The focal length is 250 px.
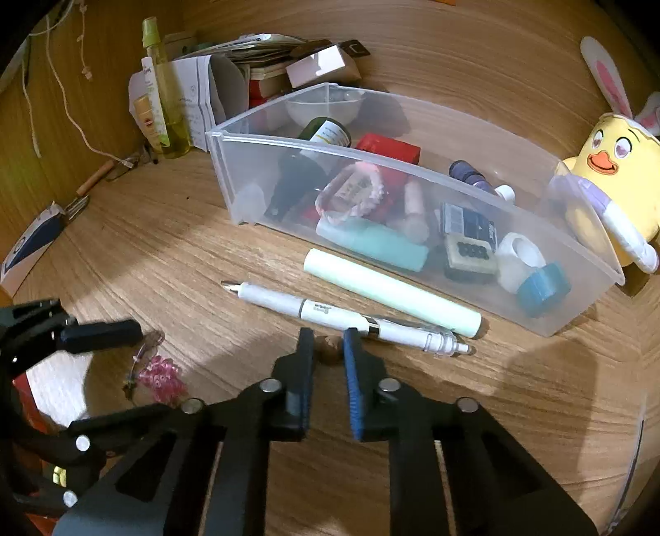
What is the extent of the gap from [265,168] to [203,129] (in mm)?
202

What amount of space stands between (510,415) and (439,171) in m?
0.229

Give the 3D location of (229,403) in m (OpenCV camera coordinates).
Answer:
(-0.031, 0.042, 0.071)

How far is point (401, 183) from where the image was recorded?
0.342 ft

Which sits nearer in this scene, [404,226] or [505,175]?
[404,226]

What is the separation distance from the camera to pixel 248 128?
0.151 meters

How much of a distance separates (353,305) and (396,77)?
0.311m

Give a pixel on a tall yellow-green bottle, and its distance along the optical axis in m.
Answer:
[164, 91], 0.209 m

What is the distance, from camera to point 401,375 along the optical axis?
0.117 m

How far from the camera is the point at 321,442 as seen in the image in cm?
9.7

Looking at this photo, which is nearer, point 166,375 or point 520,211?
point 520,211

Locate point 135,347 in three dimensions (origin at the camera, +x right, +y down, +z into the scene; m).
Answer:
(-0.118, 0.046, 0.121)

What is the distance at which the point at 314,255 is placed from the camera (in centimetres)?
14.9

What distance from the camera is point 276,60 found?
225 millimetres

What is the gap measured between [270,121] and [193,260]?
0.120 m

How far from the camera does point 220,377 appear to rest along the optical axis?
11.6cm

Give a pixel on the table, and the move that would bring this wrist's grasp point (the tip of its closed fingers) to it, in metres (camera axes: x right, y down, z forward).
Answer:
(173, 243), offset (-0.123, -0.061, 0.048)

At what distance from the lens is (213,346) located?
0.126 m

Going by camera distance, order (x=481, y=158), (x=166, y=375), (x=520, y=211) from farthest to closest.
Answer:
1. (x=481, y=158)
2. (x=166, y=375)
3. (x=520, y=211)

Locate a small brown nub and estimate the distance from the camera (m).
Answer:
(328,353), 0.122 m
